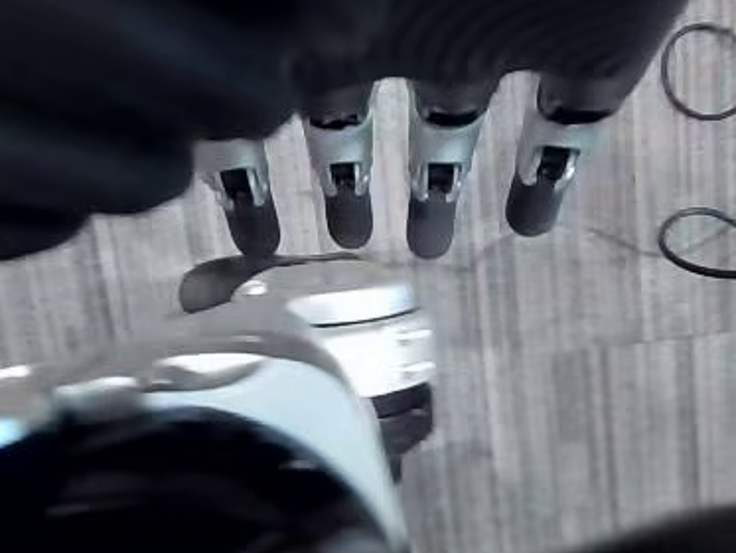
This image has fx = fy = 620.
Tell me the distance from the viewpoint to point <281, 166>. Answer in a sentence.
The z-distance from the camera to point <281, 166> is 57.2 cm.
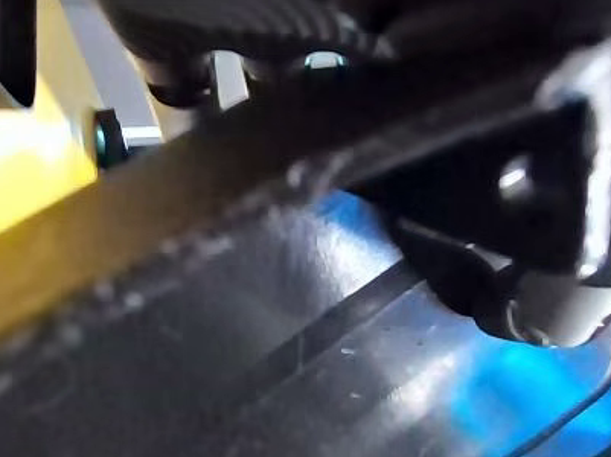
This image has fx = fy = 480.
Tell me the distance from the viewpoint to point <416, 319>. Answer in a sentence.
The z-distance from the camera to point <416, 319> is 13.0 cm.
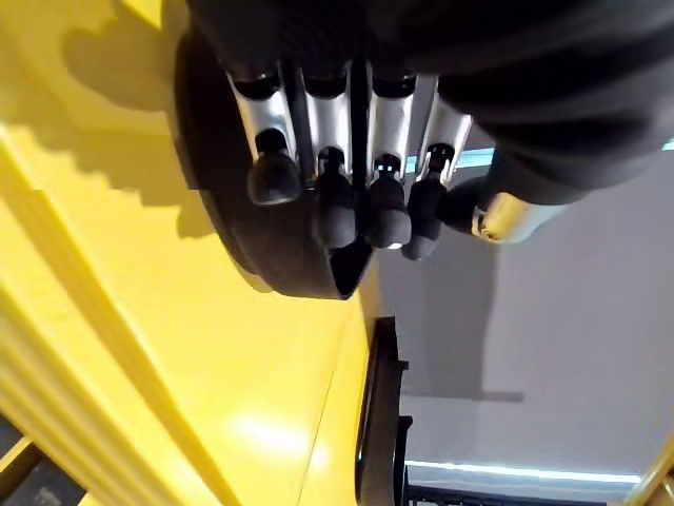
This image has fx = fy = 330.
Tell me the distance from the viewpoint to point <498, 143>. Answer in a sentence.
The z-distance from the camera to point <498, 143> is 6.2 cm.
